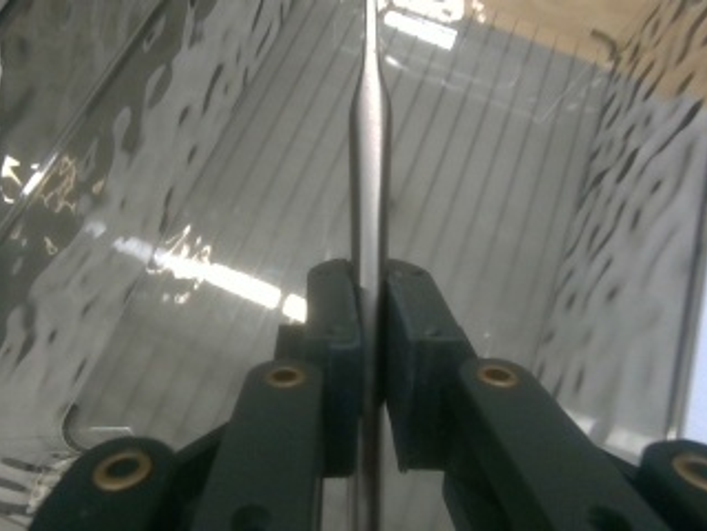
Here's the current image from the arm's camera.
| estimated 3D distance, pixel (310, 85) to pixel (498, 399) (millimetres) | 179 |
| depth to pixel (310, 85) (millimetres) | 211 |
| depth of pixel (661, 286) (millimetres) | 128 |
| measured depth of pixel (16, 268) (millimetres) | 110 |
| pixel (531, 509) z-depth (millimetres) | 50 |
| pixel (131, 184) or pixel (248, 288) farther away | pixel (248, 288) |
| Euclidean pixel (248, 288)–pixel (131, 184) (millimetres) | 58 |
| depth at pixel (498, 399) (millimetres) | 65 |
